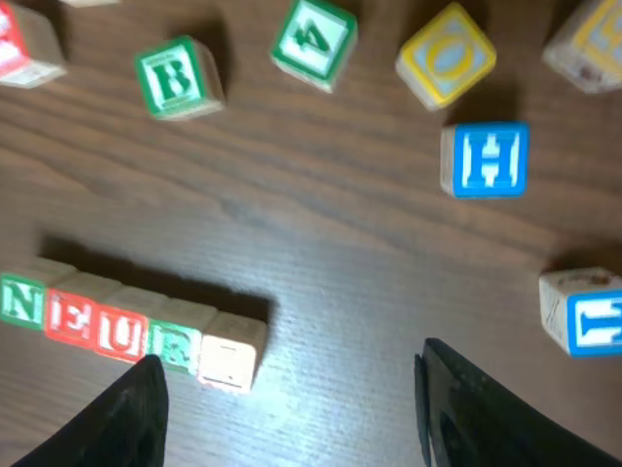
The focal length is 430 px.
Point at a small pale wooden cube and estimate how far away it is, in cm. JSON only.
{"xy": [235, 334], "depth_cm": 23.2}
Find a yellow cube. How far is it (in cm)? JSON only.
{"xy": [446, 59], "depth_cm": 18.2}
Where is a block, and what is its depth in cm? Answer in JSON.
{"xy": [591, 302], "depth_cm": 19.1}
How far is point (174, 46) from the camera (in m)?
0.199
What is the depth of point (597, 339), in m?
0.194
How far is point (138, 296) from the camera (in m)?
0.248
